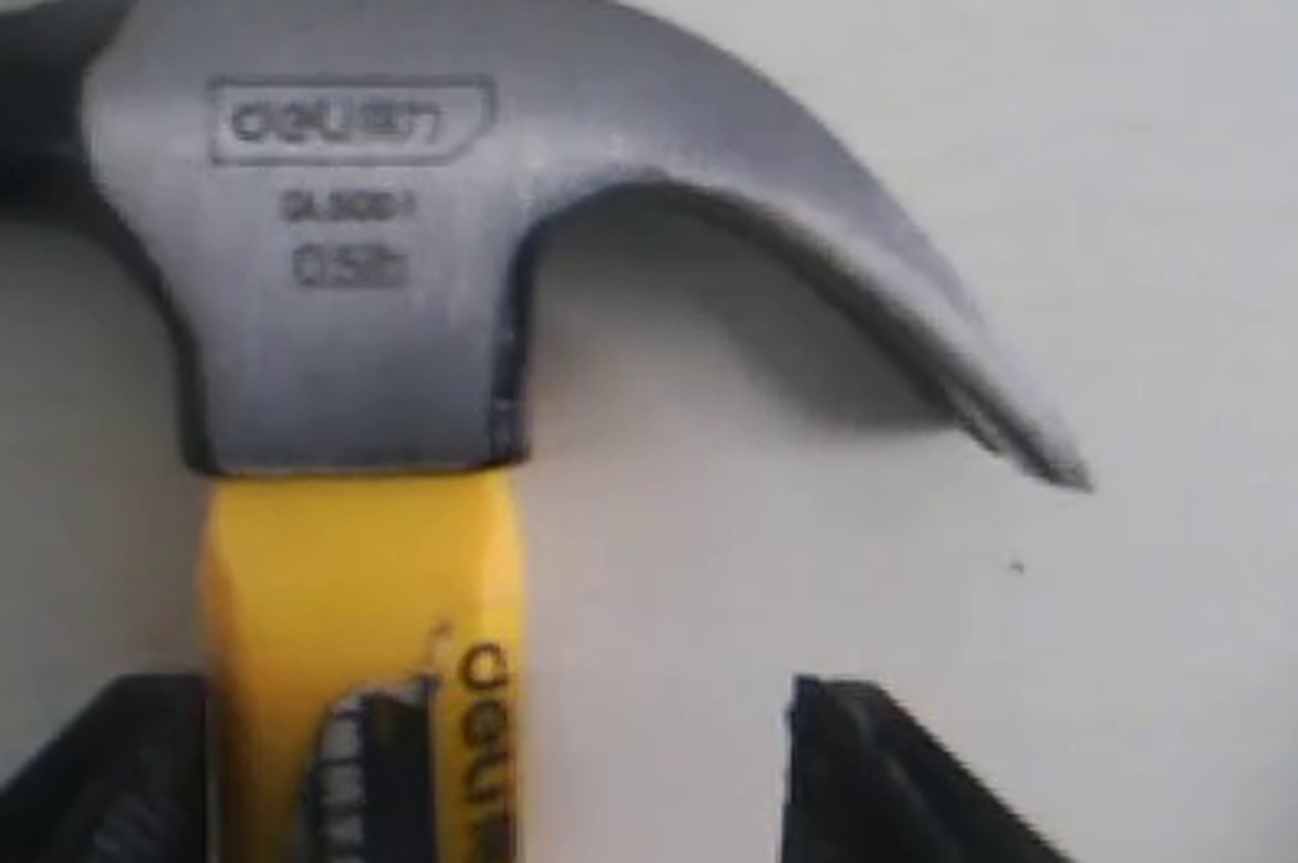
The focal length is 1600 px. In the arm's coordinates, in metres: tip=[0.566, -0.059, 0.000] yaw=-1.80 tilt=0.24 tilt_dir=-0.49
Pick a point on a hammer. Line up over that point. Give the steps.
Hammer: at (328, 152)
Going straight down, the gripper lands at: (515, 786)
Offset right in the image ≈ -0.013 m
Offset up in the image ≈ 0.047 m
Image right, in the arm's axes = (cos(yaw), sin(yaw)) = (cos(-1.80), sin(-1.80)) = (-0.227, -0.974)
Image up, in the arm's axes = (-sin(yaw), cos(yaw)) = (0.974, -0.227)
Move = offset right × image right + offset up × image up = -0.013 × (-0.227, -0.974) + 0.047 × (0.974, -0.227) = (0.049, 0.002) m
Goal = tip + move = (0.566, -0.059) + (0.049, 0.002) = (0.615, -0.057) m
Length of the move = √(0.049² + 0.002²) = 0.049 m
Already lined up (within 0.02 m)? 0.049 ≥ 0.02, so no
